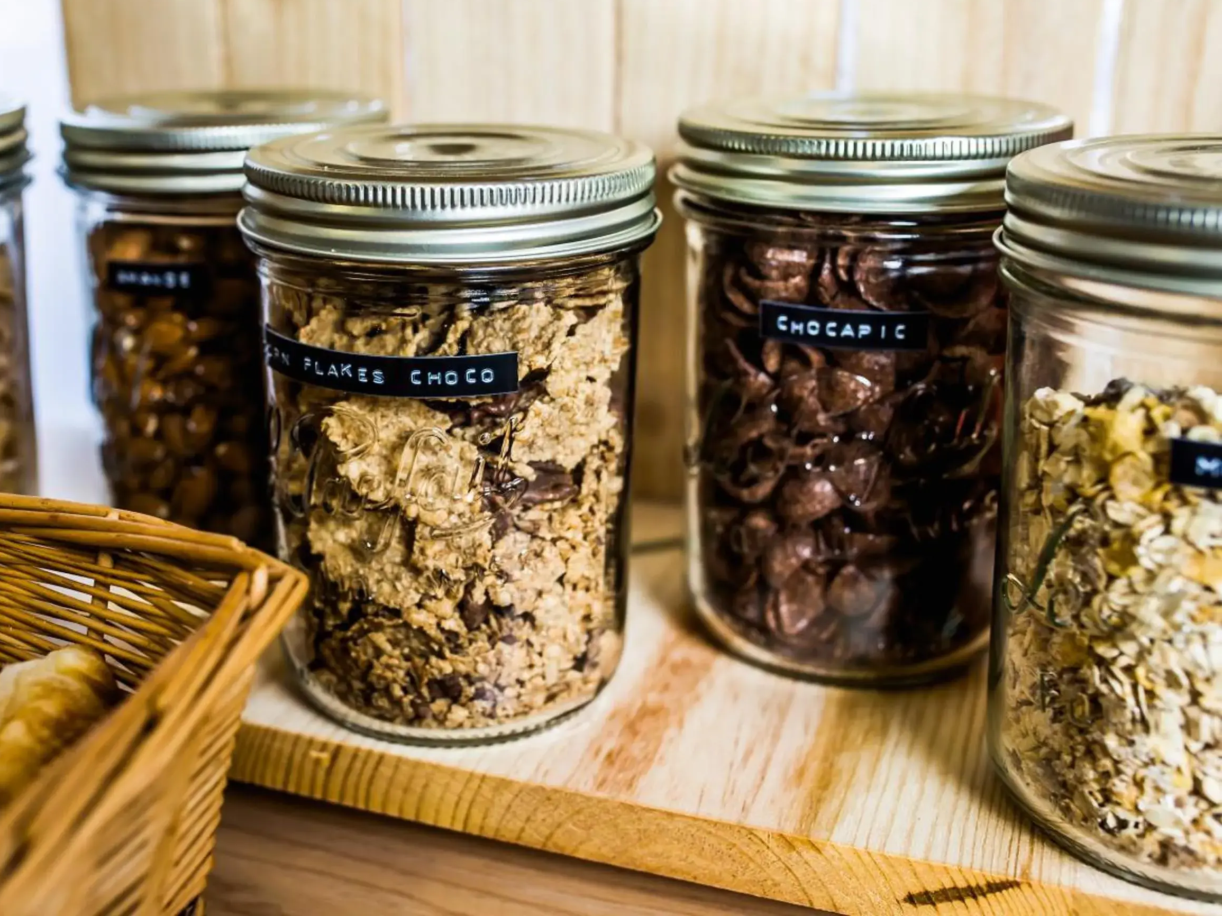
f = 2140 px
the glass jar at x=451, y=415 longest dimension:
15.4 centimetres
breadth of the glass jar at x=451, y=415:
8.8 centimetres
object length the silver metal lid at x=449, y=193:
10.0 centimetres
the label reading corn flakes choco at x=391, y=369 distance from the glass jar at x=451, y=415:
1.9 centimetres
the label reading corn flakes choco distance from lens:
51.8 centimetres
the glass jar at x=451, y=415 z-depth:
52.5 centimetres
